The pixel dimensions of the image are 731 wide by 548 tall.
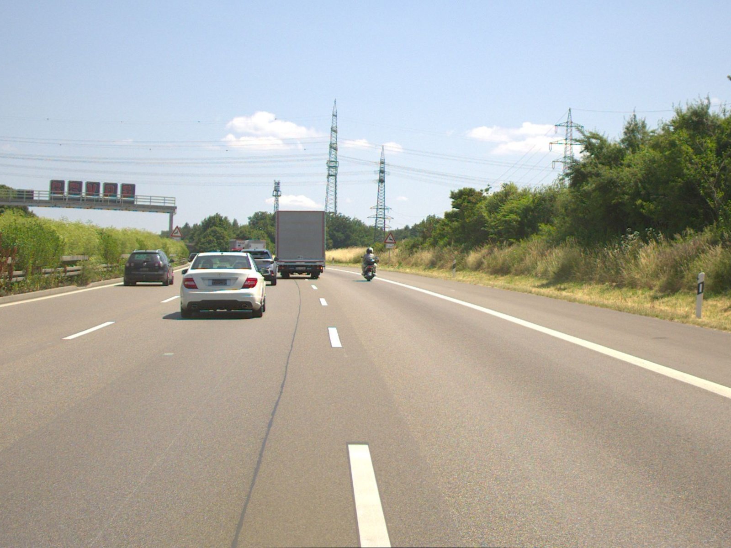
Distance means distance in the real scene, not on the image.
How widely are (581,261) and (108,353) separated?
46.4 meters

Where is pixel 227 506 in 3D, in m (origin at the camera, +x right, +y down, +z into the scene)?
(-0.81, 1.37, 9.26)

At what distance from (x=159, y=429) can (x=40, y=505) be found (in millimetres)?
3818

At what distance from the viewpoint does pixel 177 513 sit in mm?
9099

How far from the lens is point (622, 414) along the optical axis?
14.6m

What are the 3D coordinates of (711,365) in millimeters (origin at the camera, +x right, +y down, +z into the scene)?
(4691, 1226, 21171)

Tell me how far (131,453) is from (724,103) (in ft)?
160

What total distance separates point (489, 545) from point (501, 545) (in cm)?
6

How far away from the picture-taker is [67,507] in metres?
9.29

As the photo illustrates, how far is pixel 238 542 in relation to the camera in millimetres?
8085

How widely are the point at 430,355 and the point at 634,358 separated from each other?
9.60 ft

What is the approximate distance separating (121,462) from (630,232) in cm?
5842

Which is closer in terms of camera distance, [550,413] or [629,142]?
[550,413]

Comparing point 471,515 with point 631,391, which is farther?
point 631,391

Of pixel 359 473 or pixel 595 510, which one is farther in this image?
pixel 359 473

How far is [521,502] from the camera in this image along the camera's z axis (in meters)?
9.53

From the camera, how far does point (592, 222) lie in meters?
77.7

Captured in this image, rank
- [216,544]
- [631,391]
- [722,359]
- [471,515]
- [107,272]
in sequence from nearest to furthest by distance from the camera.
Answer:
[216,544], [471,515], [631,391], [722,359], [107,272]

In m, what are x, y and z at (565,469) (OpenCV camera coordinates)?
(1.41, 1.37, 11.01)

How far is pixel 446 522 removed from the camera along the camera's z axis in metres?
8.83

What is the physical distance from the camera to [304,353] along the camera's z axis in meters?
22.7

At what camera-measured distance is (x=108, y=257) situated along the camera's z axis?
64.0 m

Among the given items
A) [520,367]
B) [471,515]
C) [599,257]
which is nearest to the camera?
[471,515]
